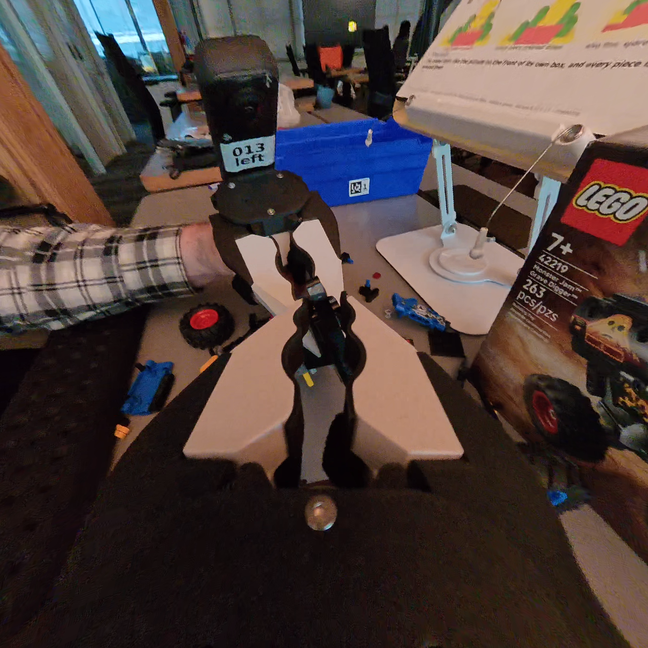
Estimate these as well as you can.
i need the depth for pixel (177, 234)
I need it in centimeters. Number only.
28.6
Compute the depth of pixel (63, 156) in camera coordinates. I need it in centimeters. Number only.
60.0
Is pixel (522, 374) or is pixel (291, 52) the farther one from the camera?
pixel (291, 52)
